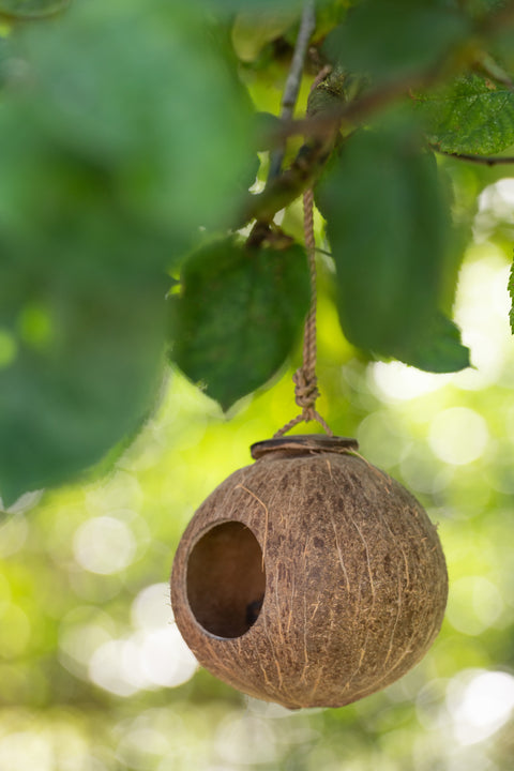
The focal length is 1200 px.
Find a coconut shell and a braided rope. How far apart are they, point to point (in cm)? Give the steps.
Coconut shell: at (308, 577), depth ≈ 50.0 cm
Braided rope: at (308, 341), depth ≈ 53.9 cm
Offset across the image ≈ 10.0 cm
Depth offset = 53.9 - 50.0 = 3.9 cm
Total distance = √(offset across the image² + depth offset²) = √(10.0² + 3.9²) = 10.7 cm
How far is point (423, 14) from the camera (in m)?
0.256
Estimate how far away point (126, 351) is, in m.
0.241
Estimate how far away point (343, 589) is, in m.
0.497
